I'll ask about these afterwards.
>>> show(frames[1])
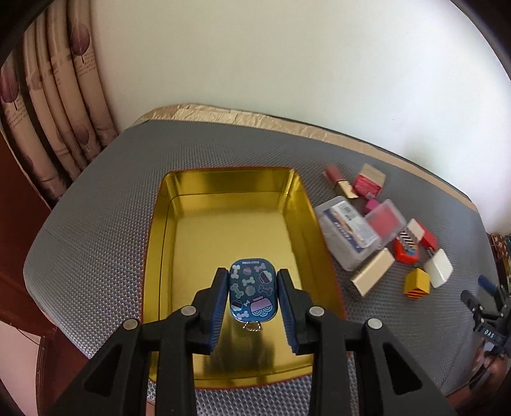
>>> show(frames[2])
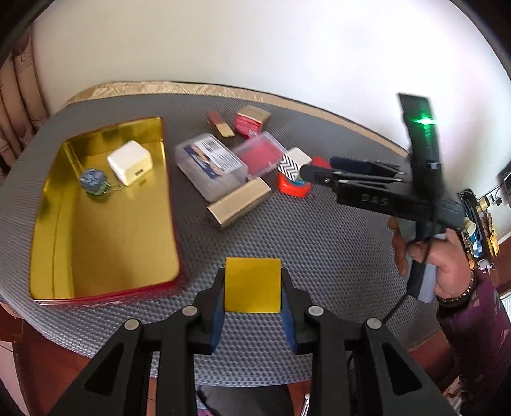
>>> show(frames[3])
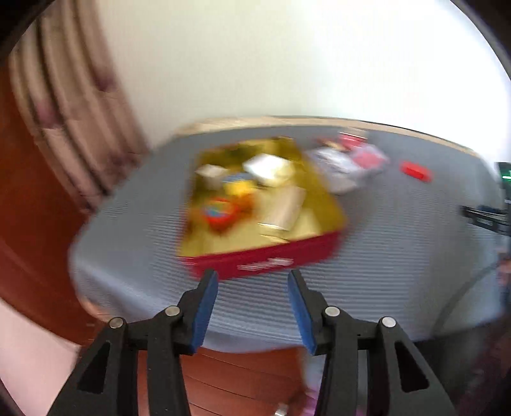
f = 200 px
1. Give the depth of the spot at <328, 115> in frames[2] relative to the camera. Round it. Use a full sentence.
The spot at <328, 115> in frames[2] sits 42 cm from the camera.
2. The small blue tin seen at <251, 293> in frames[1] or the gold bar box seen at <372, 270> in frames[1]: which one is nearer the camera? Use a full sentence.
In the depth comparison of the small blue tin seen at <251, 293> in frames[1] and the gold bar box seen at <372, 270> in frames[1], the closer one is the small blue tin.
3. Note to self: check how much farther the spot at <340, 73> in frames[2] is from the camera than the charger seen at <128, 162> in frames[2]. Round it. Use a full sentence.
From the viewpoint, the spot at <340, 73> in frames[2] is farther than the charger seen at <128, 162> in frames[2] by approximately 11 cm.
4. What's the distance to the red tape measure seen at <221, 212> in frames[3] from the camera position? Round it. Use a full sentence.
From where the picture was taken, the red tape measure seen at <221, 212> in frames[3] is about 27 cm away.
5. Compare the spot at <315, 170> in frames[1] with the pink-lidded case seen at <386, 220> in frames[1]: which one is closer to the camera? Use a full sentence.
Looking at the spot at <315, 170> in frames[1] and the pink-lidded case seen at <386, 220> in frames[1], the camera sits closer to the pink-lidded case seen at <386, 220> in frames[1].
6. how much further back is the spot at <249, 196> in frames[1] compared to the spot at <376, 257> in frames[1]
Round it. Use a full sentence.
The camera's distance to the spot at <249, 196> in frames[1] is greater than its distance to the spot at <376, 257> in frames[1] by 6 cm.
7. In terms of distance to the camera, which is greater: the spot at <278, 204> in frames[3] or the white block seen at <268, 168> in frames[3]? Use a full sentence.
Of the spot at <278, 204> in frames[3] and the white block seen at <268, 168> in frames[3], the one farther from the camera is the white block seen at <268, 168> in frames[3].
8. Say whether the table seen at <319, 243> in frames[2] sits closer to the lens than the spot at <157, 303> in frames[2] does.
no
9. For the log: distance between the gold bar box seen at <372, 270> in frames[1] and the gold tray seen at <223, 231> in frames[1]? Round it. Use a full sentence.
As the crow flies, the gold bar box seen at <372, 270> in frames[1] to the gold tray seen at <223, 231> in frames[1] is 20 cm.
